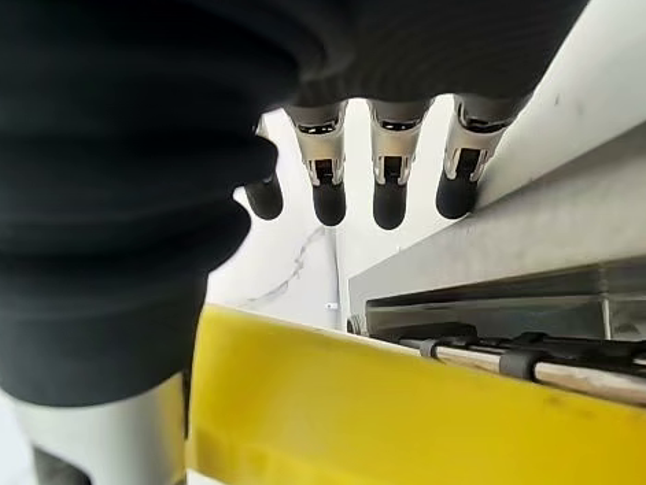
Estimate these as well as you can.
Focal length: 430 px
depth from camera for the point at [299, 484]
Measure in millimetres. approx. 90 millimetres
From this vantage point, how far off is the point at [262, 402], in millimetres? approx. 96 millimetres
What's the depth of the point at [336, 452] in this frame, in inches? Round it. approx. 3 inches
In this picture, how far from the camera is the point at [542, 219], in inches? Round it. approx. 4 inches
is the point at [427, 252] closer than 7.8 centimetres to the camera no
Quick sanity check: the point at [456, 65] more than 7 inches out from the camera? no
